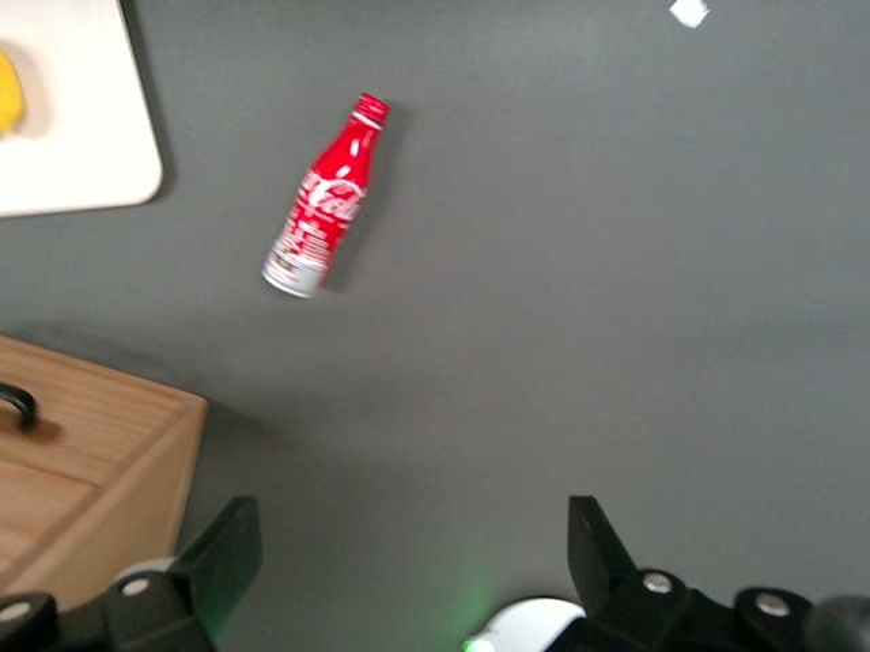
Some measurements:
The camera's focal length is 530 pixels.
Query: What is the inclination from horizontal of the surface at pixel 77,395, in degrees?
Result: 89
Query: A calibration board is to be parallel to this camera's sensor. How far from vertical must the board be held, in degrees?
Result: 72
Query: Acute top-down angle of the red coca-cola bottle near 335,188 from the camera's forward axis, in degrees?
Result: 31
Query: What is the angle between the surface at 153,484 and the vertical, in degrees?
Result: 1
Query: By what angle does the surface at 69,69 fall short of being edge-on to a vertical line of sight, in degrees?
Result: 88
